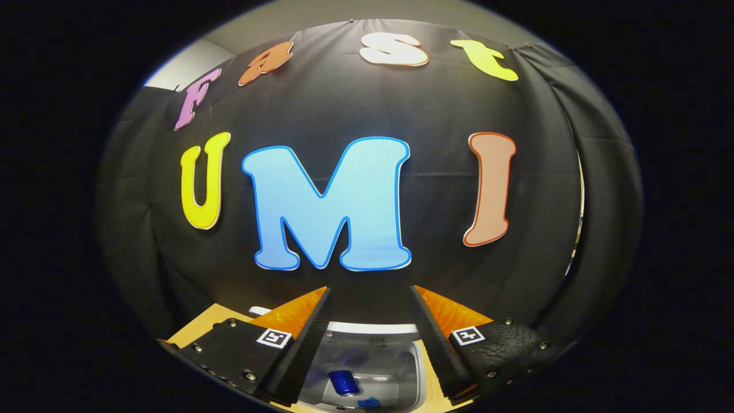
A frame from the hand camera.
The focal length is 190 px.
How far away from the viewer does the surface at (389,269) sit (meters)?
That's 0.378 m.
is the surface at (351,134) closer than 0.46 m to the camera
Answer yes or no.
Yes
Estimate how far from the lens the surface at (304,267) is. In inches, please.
Maybe 14.7 in.
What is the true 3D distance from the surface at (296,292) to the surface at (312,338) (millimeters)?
I get 380 mm.
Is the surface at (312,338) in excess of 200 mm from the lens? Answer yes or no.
No
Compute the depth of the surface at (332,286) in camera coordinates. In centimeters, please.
38.8 cm, roughly.
